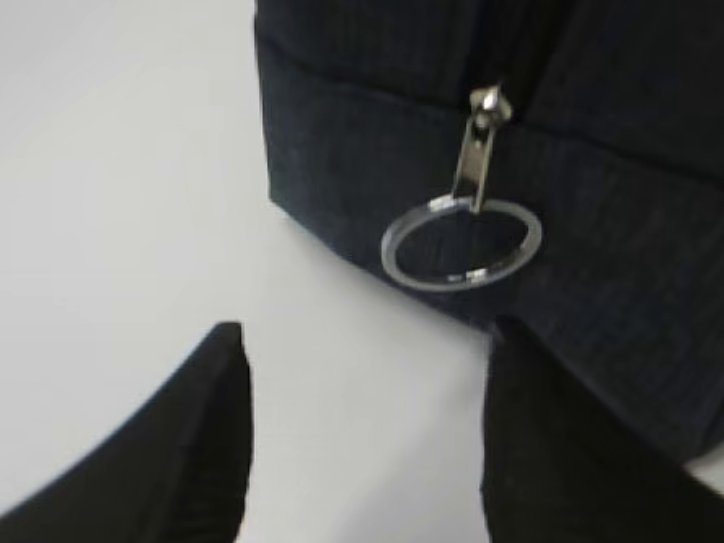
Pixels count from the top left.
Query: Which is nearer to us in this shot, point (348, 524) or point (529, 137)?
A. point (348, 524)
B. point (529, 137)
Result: B.
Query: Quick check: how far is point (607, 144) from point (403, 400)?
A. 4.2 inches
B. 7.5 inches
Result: A.
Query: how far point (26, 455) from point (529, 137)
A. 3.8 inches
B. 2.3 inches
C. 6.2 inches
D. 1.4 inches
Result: C.
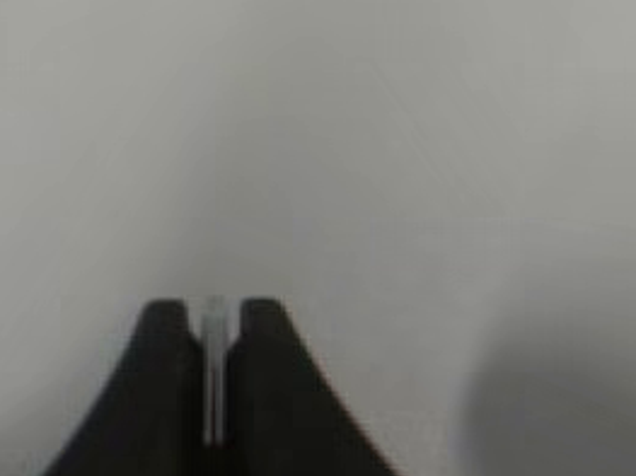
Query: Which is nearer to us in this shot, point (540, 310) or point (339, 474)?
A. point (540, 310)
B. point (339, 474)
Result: B.
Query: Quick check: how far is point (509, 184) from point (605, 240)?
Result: 0.7 inches
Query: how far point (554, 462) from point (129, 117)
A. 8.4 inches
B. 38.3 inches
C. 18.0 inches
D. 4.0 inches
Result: D.
